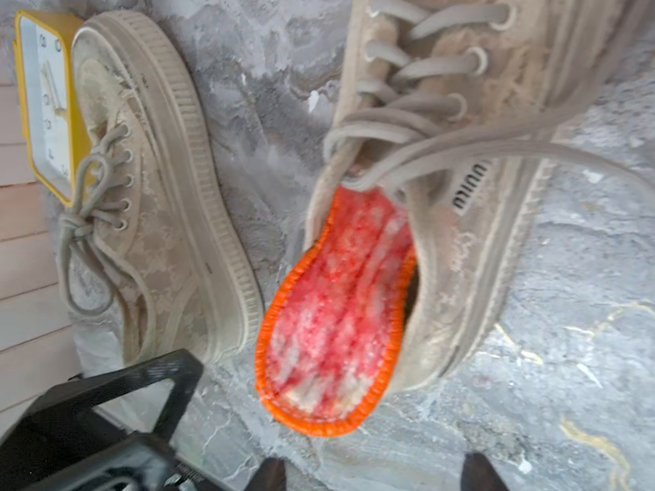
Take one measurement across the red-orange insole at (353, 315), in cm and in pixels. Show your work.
Physical span ≈ 5.2 cm
Opposite edges: (279, 292), (402, 331)
Span in the image = √((402 − 279)² + (331 − 292)²) = 129 px
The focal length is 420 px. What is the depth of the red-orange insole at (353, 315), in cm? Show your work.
Depth = focal length × physical span / span in the image = 420 × 5.2 / 129 = 16.9 cm
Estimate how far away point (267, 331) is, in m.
0.170
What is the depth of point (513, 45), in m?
0.142
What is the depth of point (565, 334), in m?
0.203
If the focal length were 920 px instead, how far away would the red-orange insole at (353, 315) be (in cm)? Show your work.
Depth = focal length × physical span / span in the image = 920 × 5.2 / 129 = 37.1 cm
